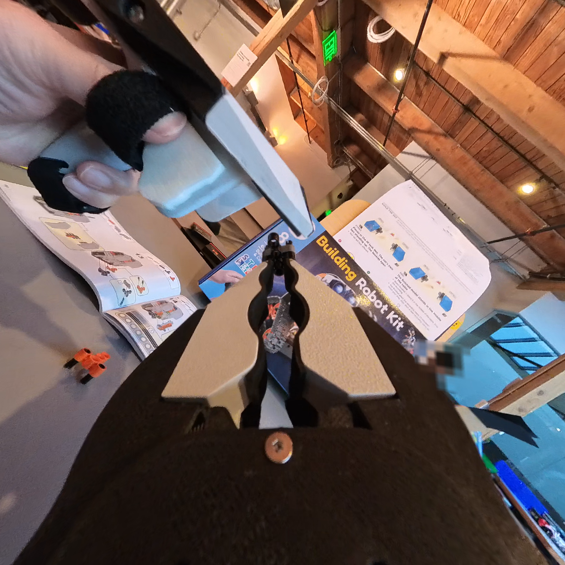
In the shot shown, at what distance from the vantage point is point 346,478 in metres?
0.046

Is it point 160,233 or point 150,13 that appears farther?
point 160,233

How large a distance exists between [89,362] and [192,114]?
0.184m

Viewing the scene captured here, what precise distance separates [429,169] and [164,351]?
5300 millimetres

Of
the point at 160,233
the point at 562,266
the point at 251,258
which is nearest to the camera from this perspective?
the point at 251,258

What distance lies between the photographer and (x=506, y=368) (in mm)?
3497

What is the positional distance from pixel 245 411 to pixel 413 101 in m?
4.890

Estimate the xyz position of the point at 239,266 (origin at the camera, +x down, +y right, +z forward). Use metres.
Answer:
(-0.025, -0.068, 0.378)

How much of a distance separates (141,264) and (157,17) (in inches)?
10.72

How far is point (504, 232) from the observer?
3.898 metres

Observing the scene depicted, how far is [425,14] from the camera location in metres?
2.147

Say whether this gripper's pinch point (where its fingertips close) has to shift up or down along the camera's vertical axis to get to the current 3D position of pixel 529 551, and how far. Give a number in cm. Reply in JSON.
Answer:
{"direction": "down", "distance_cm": 5.9}

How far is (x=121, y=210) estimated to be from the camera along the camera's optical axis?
39.2cm

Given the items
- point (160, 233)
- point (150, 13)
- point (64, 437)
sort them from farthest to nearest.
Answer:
point (160, 233)
point (64, 437)
point (150, 13)

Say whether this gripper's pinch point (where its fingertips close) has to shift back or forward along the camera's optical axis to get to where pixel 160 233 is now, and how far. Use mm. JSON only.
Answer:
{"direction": "forward", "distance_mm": 290}

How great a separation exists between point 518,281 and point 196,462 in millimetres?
5549

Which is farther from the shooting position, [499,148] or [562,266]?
[562,266]

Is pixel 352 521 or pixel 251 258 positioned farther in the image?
pixel 251 258

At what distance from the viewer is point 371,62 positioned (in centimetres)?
372.6

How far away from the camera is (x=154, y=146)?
0.107 metres

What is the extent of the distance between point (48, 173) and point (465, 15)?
3874mm

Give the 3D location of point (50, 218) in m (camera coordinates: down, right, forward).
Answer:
(-0.070, -0.255, 0.260)

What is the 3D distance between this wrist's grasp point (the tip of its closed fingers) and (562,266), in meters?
5.011

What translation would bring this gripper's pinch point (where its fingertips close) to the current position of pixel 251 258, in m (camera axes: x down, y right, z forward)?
(-0.026, -0.048, 0.229)

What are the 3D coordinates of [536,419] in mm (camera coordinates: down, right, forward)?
(1980, 3680, 3433)

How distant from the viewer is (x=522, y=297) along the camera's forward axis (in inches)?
143.81

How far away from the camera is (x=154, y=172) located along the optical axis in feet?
0.356
